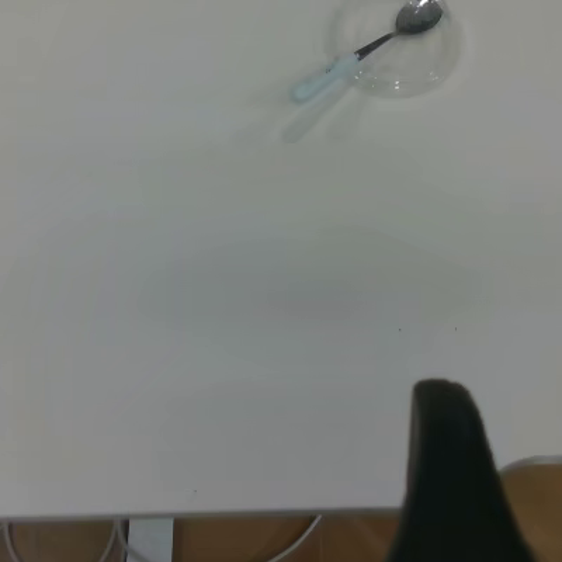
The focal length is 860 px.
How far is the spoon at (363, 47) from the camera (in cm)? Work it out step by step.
Real span ≈ 11.7 cm
Endpoints: (292, 89), (437, 4)
Span in pixels = √((437 - 292)² + (89 - 4)²) = 168 px
Distance = focal length × real span / span in pixels = 860 × 11.7 / 168 = 59.9 cm
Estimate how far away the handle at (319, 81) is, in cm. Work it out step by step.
Real span ≈ 5.0 cm
Endpoints: (293, 97), (357, 59)
Span in pixels = √((357 - 293)² + (97 - 59)²) = 74 px
Distance = focal length × real span / span in pixels = 860 × 5.0 / 74 = 58.1 cm
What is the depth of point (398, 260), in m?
0.51
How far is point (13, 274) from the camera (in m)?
0.50
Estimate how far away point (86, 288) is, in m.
0.50
